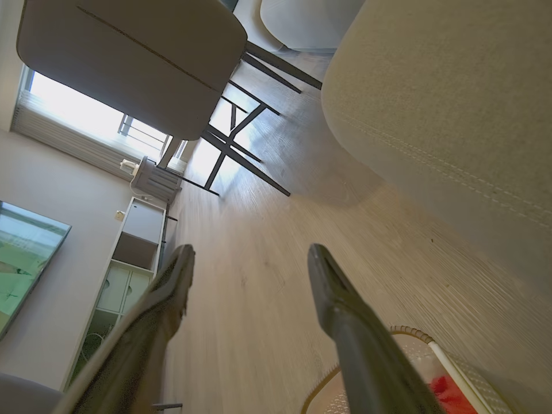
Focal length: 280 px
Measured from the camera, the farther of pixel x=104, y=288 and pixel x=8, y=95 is pixel x=8, y=95.
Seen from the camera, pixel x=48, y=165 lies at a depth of 10.5 ft.
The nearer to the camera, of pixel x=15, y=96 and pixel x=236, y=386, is pixel x=236, y=386.
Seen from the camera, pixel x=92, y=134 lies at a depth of 11.8 ft.
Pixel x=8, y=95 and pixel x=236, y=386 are 14.1 ft apart.
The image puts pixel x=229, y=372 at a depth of 3.4 ft.
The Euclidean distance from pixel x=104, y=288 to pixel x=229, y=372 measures 4.1 ft.
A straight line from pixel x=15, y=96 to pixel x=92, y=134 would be 3.1 ft long.
